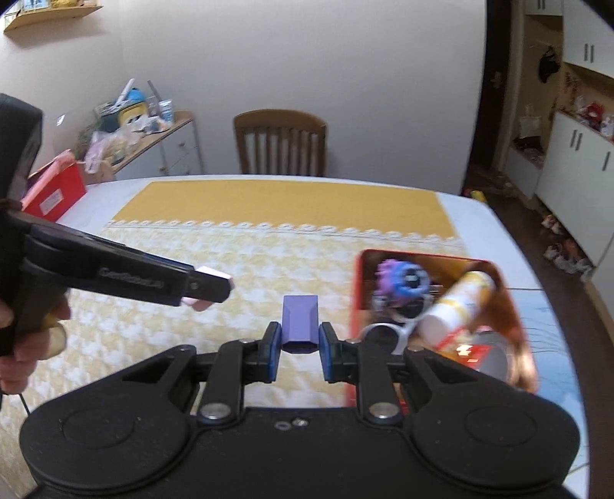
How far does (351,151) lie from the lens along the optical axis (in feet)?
3.84

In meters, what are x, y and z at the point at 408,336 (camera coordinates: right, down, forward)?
(0.106, 0.074, 0.263)

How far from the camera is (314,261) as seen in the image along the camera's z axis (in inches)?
15.48

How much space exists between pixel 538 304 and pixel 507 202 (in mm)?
2360

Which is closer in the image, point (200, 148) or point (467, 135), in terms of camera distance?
point (467, 135)

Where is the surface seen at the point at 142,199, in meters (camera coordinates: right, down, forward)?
(-0.359, -0.142, 0.564)

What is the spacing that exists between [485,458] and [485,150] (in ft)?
10.61

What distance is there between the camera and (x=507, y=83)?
72.20 inches

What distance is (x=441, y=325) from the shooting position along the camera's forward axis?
25.1cm

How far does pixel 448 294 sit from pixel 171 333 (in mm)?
318

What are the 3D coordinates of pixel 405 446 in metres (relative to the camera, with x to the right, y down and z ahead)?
(0.020, 0.036, 0.045)

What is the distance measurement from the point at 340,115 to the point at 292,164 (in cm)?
29.2

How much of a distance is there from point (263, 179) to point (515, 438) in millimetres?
605

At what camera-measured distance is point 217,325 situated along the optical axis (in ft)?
1.03

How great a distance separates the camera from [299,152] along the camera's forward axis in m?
1.11

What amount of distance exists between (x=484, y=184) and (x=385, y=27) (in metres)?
1.95

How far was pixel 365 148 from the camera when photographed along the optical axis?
1155 millimetres

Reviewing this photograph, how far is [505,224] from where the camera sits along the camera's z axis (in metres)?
1.77

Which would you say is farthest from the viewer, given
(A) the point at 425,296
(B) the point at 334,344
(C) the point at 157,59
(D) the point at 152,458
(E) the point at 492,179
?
(E) the point at 492,179

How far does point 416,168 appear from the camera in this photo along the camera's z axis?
3.864 ft

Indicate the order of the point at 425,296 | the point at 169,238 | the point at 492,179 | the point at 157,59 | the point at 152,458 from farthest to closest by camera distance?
1. the point at 492,179
2. the point at 157,59
3. the point at 169,238
4. the point at 425,296
5. the point at 152,458

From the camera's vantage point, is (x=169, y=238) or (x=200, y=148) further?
(x=200, y=148)

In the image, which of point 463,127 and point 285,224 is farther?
point 463,127
